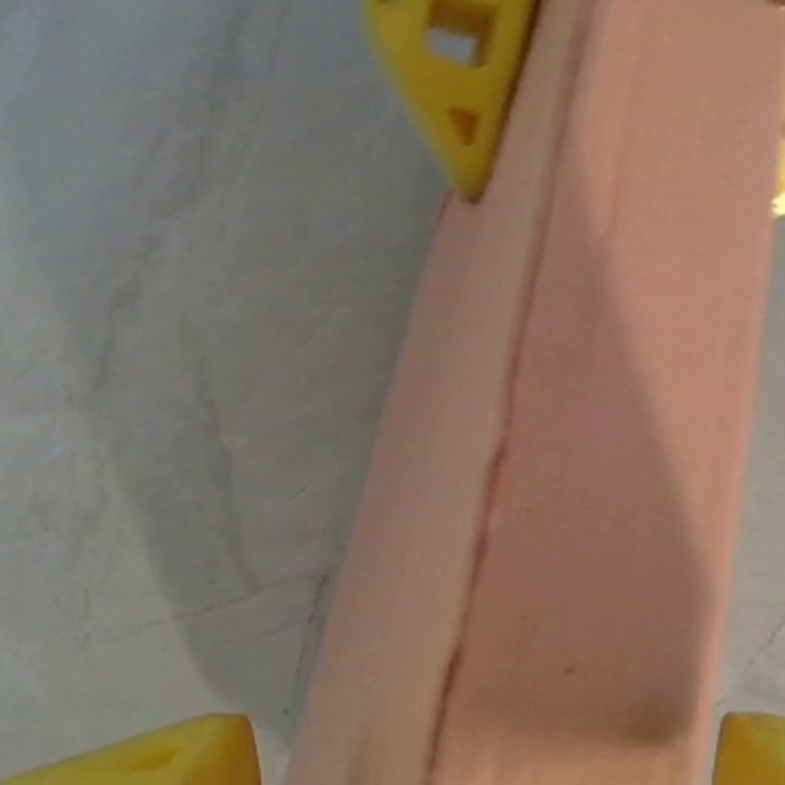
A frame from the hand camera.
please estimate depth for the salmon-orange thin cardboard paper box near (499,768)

3.5 in.

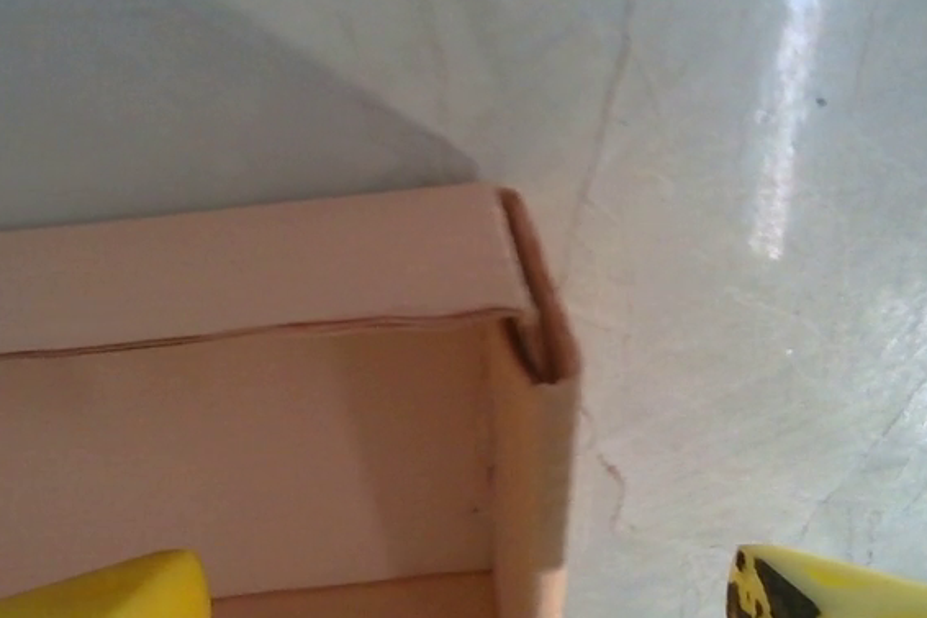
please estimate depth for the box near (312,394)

4.6 in.

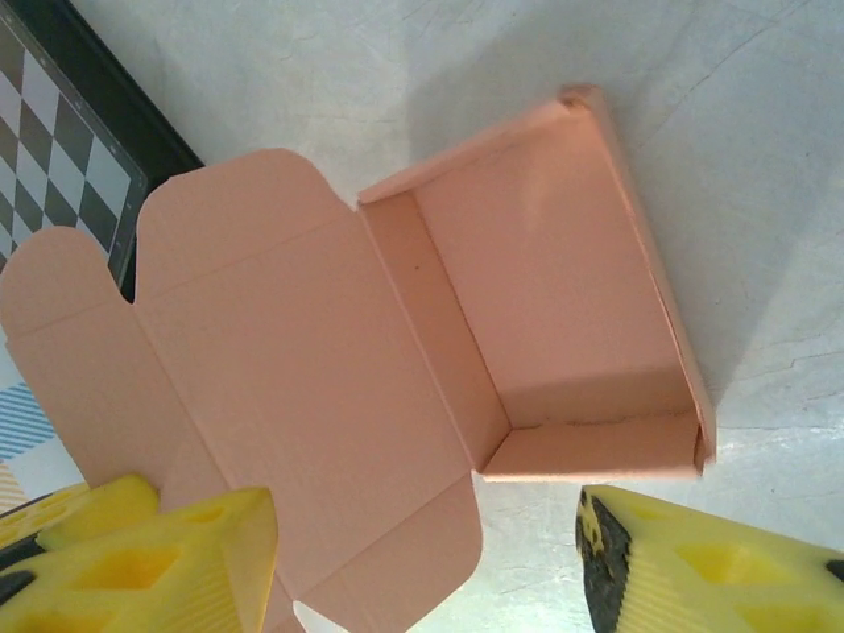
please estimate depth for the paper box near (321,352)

8.7 in.

